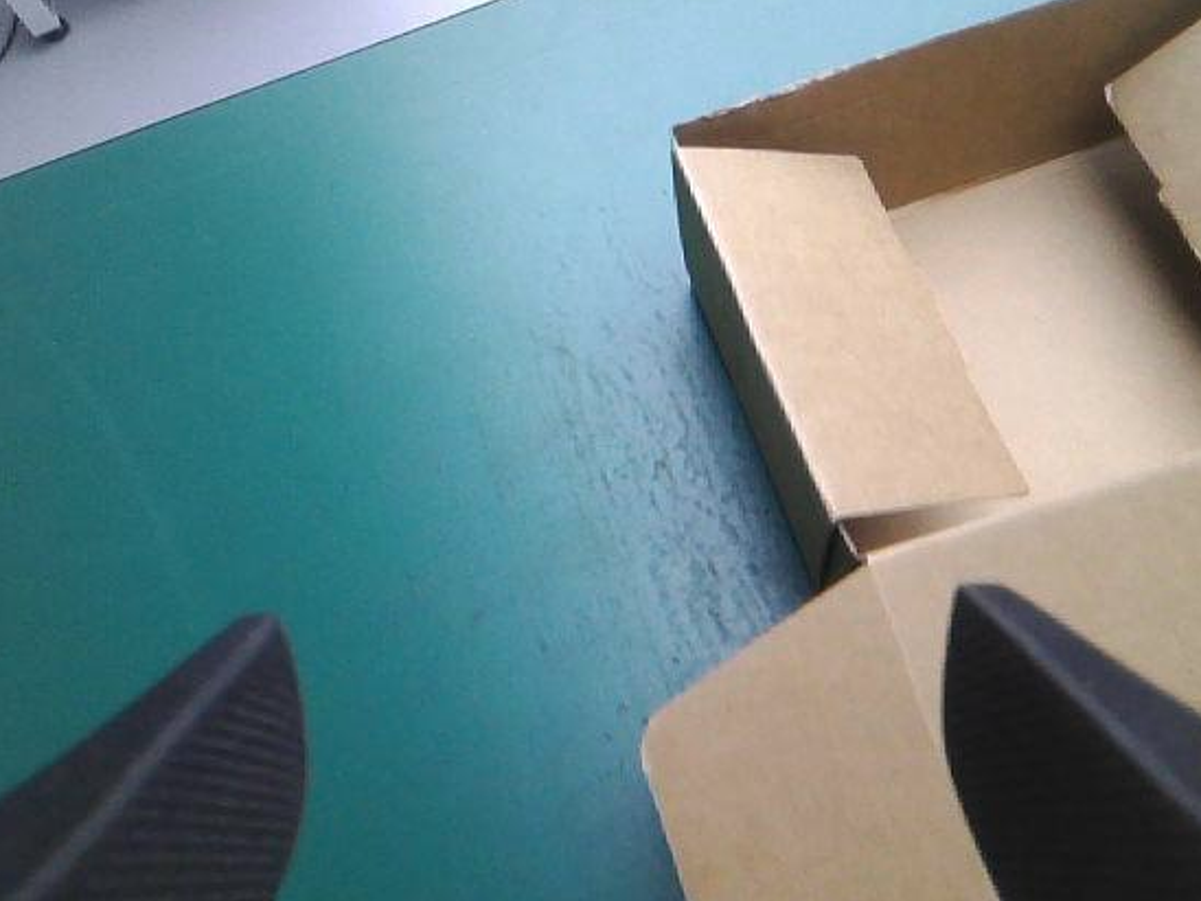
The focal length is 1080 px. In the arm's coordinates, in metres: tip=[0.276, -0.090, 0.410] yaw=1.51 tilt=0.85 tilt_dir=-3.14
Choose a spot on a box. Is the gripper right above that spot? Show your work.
Box: pixel (1050, 340)
Where the gripper would land: (683, 889)
Offset right in the picture ≈ 0.184 m
Offset up in the picture ≈ 0.227 m
Picture right, in the arm's axes = (cos(yaw), sin(yaw)) = (cos(1.51), sin(1.51)) = (0.061, 0.998)
Picture up, in the arm's axes = (-sin(yaw), cos(yaw)) = (-0.998, 0.061)
Move = offset right × picture right + offset up × picture up = 0.184 × (0.061, 0.998) + 0.227 × (-0.998, 0.061) = (-0.215, 0.197) m
New position = tip + move = (0.276, -0.090) + (-0.215, 0.197) = (0.061, 0.107) m
Length of the move = √((-0.215)² + 0.197²) = 0.292 m
Lined up (within 0.02 m)? 0.292 ≥ 0.02, so no
